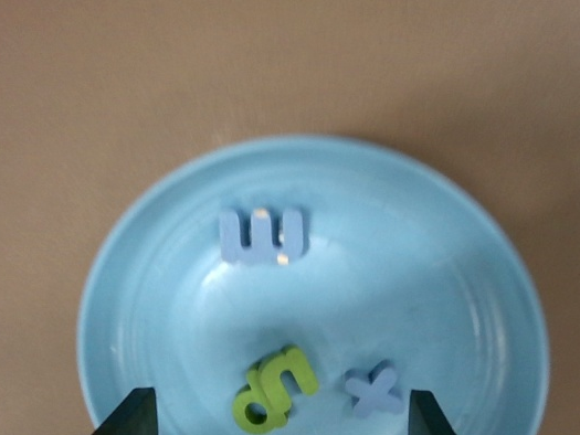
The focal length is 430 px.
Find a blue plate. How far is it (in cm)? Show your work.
Pixel: (472, 269)
Edges: (78, 324), (545, 324)
Size in the image = 545 - 78 = 467 px
Actual size: about 19.2 cm
Distance from the camera = focal length * actual size / size in the image = 430 * 19.2 / 467 = 17.7 cm
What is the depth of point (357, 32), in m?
0.176
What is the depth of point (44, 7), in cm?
18.6
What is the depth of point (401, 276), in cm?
19.2
